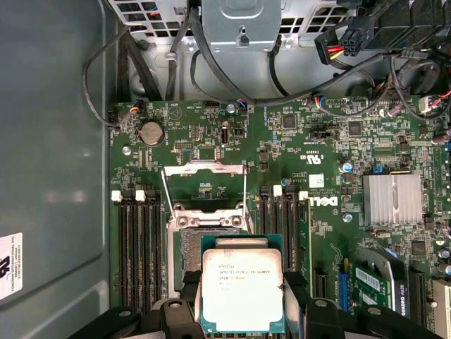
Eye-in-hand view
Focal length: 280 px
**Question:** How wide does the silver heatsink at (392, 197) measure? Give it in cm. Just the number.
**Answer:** 4.7

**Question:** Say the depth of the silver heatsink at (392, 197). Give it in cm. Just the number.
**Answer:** 23.2

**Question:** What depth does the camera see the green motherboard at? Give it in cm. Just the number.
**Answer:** 24.6

